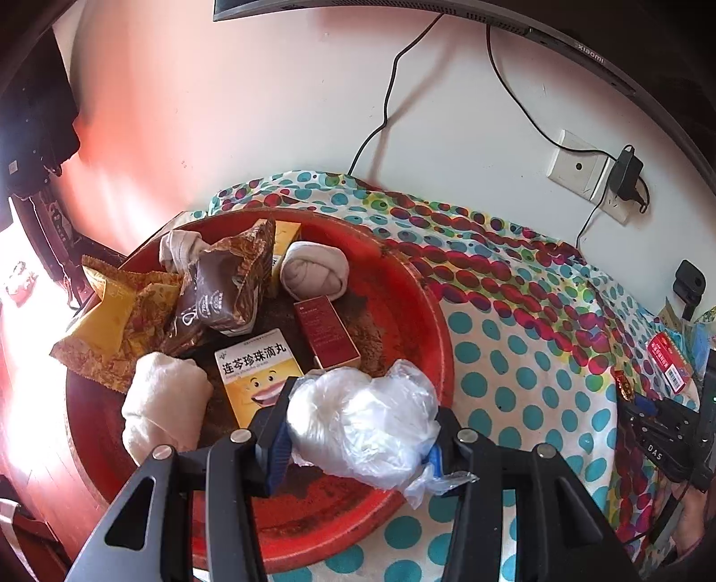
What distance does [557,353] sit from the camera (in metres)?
0.236

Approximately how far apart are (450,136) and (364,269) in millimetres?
251

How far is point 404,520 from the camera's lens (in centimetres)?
13.7

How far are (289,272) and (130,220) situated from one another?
1.015m

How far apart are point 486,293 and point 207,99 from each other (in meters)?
0.604

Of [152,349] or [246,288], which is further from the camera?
[152,349]

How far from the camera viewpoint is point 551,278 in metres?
0.322

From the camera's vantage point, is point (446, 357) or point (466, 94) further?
point (466, 94)

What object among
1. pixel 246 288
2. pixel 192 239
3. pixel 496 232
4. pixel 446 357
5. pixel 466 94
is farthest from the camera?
pixel 496 232

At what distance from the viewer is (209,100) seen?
37.3 centimetres

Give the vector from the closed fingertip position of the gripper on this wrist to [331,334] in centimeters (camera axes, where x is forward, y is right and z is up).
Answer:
(6.3, -1.5, 1.7)

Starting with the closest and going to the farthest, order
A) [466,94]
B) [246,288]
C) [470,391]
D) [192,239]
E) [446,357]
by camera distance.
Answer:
[246,288]
[446,357]
[470,391]
[192,239]
[466,94]

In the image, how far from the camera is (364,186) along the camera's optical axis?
0.406 meters

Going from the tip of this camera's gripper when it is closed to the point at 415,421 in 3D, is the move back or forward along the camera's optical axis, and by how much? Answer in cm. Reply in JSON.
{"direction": "back", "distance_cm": 4.7}

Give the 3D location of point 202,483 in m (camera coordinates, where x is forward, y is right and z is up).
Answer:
(0.060, -0.044, -0.051)

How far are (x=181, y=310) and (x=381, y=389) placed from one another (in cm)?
16.2

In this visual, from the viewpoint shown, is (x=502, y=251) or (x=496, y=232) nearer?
(x=502, y=251)

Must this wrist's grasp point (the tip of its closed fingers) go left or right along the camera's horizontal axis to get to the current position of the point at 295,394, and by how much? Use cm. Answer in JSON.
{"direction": "left", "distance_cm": 2.1}

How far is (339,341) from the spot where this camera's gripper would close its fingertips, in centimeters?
6.2

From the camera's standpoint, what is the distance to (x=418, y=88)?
0.285 metres

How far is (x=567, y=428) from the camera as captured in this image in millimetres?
180

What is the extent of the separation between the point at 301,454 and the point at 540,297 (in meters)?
0.337

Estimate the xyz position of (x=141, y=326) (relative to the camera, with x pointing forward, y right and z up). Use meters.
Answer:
(0.175, -0.172, -0.014)

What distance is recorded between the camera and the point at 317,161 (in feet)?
1.385

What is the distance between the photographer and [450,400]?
158 millimetres

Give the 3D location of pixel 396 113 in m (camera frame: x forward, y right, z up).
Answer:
(0.324, 0.063, 0.286)

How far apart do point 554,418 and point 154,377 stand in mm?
314
